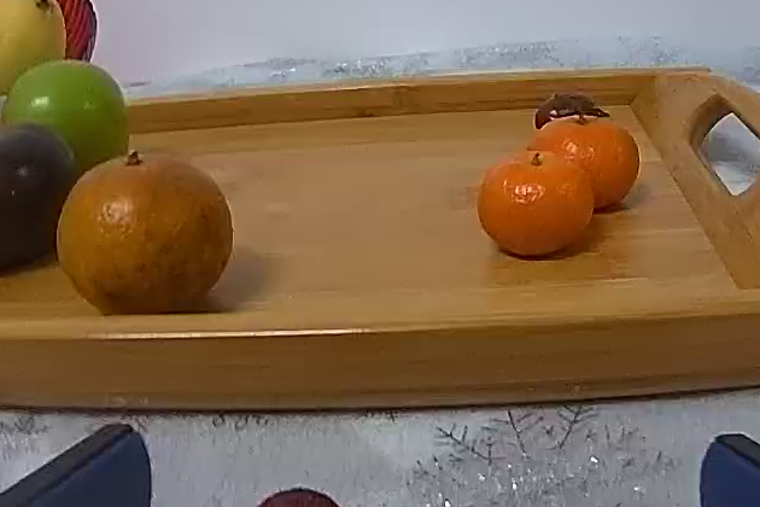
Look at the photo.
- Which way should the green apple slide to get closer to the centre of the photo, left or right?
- Right
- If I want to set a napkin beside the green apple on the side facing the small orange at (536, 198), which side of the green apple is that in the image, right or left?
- Right
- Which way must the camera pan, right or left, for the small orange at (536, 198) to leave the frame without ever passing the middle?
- Left
